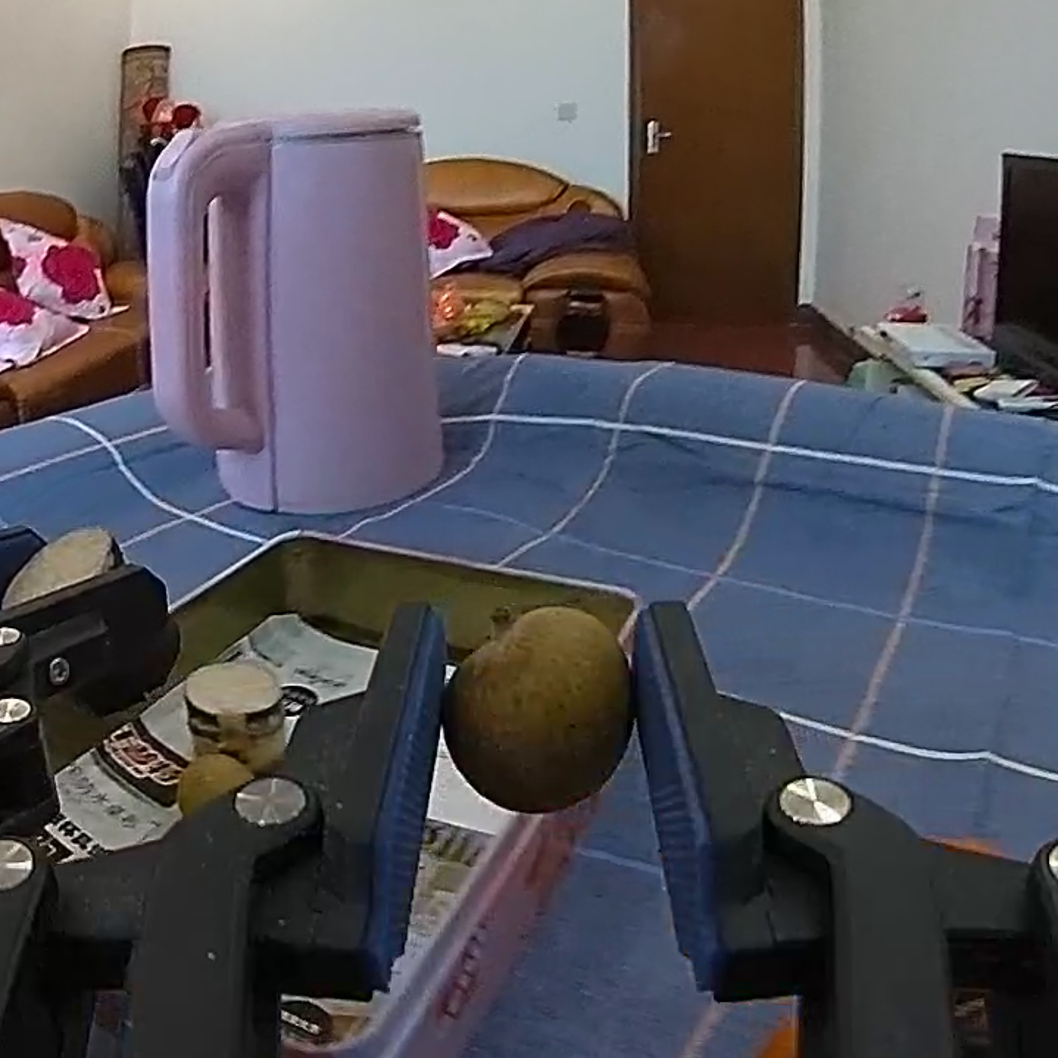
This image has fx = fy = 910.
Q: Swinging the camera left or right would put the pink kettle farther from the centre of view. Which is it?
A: Right.
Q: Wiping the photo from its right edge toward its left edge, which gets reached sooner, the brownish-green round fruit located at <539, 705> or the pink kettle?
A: The brownish-green round fruit.
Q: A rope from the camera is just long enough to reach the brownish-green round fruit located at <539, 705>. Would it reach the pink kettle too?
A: No.
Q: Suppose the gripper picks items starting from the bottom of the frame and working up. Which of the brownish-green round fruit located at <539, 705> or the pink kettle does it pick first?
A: The brownish-green round fruit.
